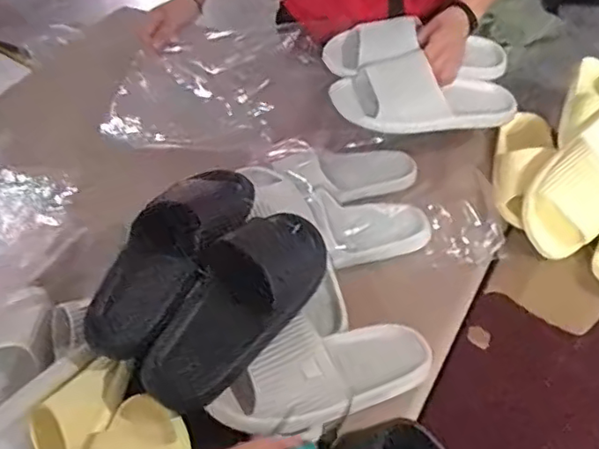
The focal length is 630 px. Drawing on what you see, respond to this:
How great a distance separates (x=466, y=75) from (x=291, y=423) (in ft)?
1.96

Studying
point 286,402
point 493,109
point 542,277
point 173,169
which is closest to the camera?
point 286,402

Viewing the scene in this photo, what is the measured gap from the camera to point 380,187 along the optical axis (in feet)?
3.03

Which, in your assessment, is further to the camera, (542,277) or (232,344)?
(542,277)

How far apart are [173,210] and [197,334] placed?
0.14 m

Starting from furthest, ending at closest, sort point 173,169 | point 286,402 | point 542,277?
point 173,169, point 542,277, point 286,402

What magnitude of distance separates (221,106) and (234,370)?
0.51 meters

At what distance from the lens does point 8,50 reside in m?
1.78

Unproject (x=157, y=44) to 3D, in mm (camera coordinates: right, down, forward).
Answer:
(-259, -328, 1144)

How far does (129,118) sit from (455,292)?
0.62 meters

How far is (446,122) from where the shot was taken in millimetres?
898

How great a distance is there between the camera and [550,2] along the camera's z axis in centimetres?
232.5

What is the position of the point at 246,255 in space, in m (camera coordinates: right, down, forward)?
(-0.057, 0.034, 0.677)

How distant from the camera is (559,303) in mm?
791

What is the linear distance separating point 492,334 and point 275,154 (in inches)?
15.88

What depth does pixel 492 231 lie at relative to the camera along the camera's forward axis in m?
0.82

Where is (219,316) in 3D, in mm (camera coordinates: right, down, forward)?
(-84, 97, 664)

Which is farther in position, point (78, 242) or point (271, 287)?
point (78, 242)

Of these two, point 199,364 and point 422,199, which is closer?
point 199,364

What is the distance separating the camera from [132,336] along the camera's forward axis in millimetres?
676

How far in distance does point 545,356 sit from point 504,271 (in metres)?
0.12

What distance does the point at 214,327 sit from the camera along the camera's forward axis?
66.2 cm

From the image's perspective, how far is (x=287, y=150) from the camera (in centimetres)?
94.1
